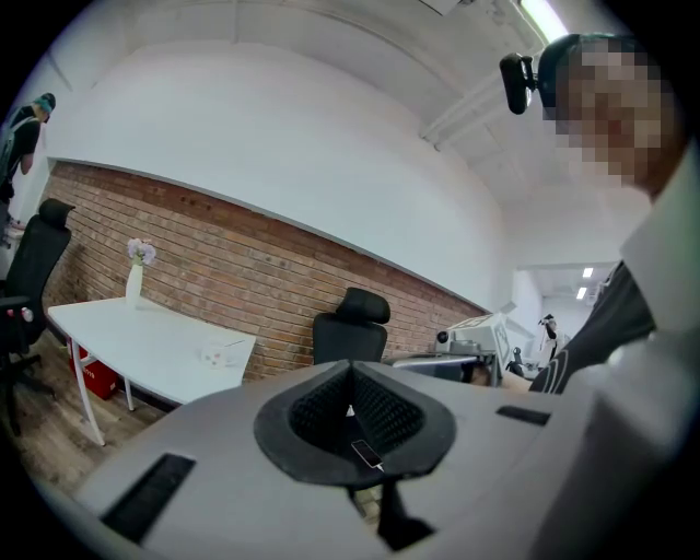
- the spot at (497, 237) z-depth (meters): 1.855
- distance from camera to the spot at (217, 167) (meters): 0.639
- the spot at (316, 132) distance to camera (meters): 0.860
- closest between the spot at (407, 133) and the spot at (289, 249): spot at (289, 249)
- d(the spot at (217, 167), the spot at (407, 133)) (meters): 1.554
